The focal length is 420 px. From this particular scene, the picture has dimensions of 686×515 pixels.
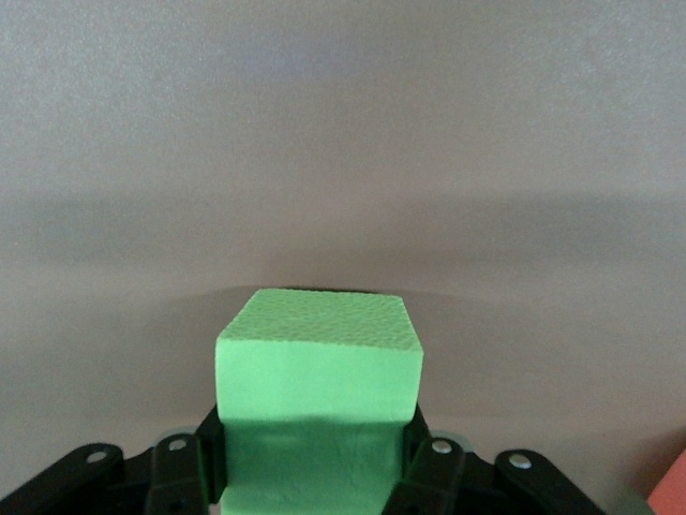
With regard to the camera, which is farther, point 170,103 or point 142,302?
point 142,302

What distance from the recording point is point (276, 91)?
0.16 m

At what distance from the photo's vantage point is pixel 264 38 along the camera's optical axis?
158 millimetres

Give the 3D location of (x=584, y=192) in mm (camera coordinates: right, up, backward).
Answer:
(103, 30, -179)

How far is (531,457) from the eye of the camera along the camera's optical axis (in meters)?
0.11

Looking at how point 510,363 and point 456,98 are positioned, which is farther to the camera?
point 510,363

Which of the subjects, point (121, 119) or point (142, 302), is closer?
point (121, 119)

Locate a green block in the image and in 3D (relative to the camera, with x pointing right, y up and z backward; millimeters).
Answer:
(318, 370), at (-8, -32, -124)

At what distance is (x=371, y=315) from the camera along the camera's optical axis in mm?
154

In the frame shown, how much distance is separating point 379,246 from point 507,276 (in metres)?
0.06

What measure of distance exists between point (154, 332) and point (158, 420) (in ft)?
0.16

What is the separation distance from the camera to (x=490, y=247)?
18.5cm

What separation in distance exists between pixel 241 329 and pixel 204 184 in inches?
2.93

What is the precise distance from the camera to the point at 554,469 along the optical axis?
104mm

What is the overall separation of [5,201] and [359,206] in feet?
0.49

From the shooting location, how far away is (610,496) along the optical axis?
230 millimetres

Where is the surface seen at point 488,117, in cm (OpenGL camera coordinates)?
(5.8, 5.9, -16.9)

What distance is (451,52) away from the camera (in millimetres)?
161
